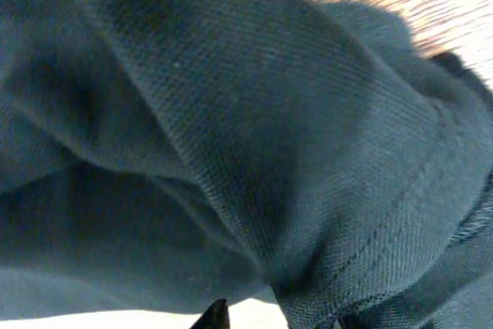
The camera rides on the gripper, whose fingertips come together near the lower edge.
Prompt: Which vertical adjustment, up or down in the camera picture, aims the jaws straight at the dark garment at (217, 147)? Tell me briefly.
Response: Direction: up.

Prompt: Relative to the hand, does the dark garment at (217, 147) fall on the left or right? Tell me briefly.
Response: The dark garment at (217, 147)? left.

